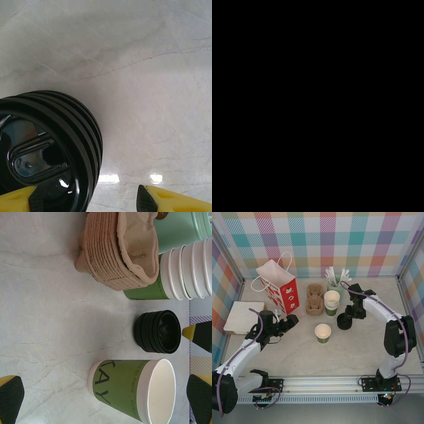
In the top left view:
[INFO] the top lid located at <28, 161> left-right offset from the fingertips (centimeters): 4 left
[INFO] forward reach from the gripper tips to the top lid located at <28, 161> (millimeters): 36
